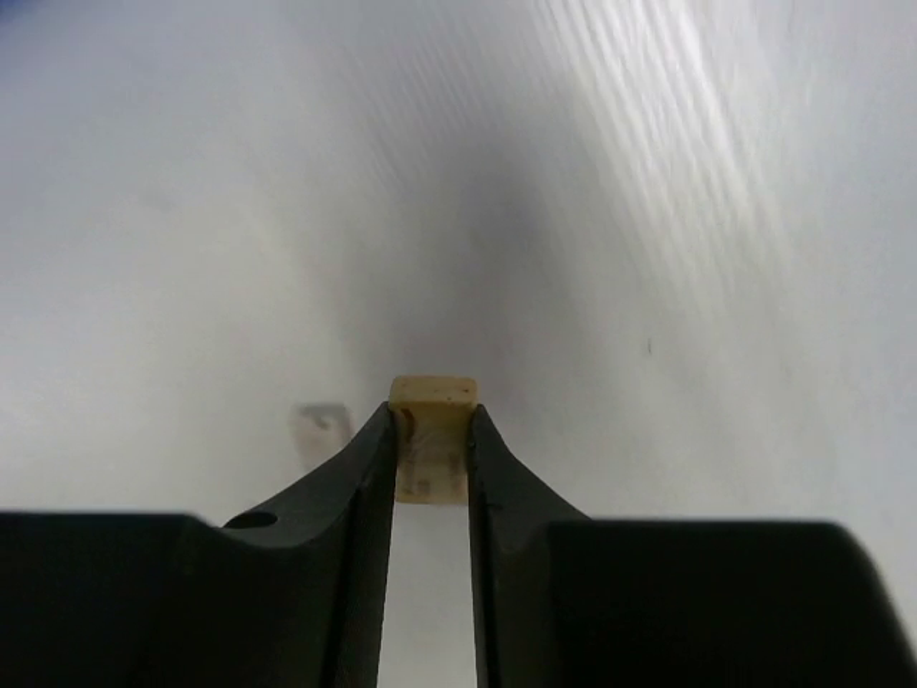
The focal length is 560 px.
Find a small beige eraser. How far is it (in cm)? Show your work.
Position in the image: (431, 407)
Endpoints: (428, 502), (433, 377)
Span in pixels = √((433 − 428)² + (502 − 377)²) = 125 px
Real span ≈ 3.2 cm
Distance = focal length × real span ÷ span in pixels = 560 × 3.2 ÷ 125 = 14.3 cm
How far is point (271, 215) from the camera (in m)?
0.195
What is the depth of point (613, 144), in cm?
16.6
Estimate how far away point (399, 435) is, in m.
0.120
